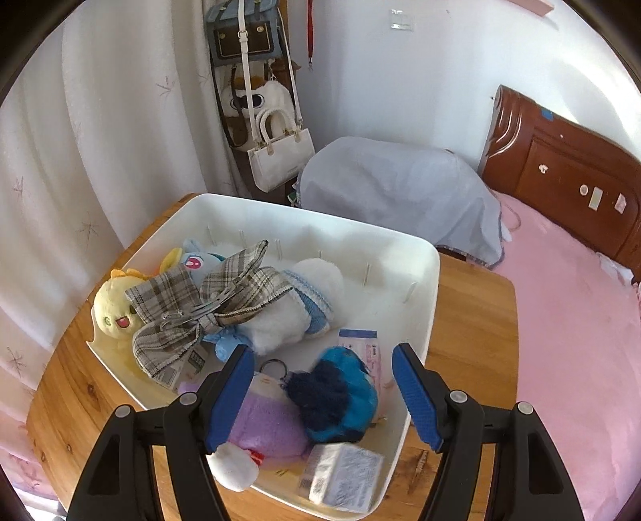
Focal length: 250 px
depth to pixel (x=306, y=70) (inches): 25.5
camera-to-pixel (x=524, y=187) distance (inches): 21.9
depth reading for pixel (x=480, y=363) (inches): 8.7
